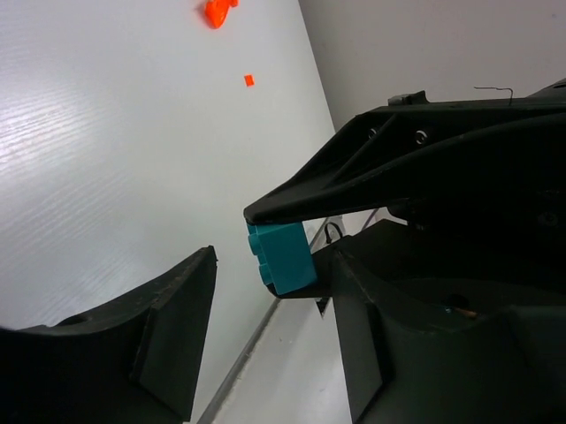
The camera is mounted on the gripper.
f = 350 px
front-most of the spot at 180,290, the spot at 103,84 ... the spot at 180,290
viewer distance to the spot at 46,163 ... 282 mm
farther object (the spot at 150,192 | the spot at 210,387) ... the spot at 210,387
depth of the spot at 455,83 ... 710 mm
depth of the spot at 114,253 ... 328 mm
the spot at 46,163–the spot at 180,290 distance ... 254 mm
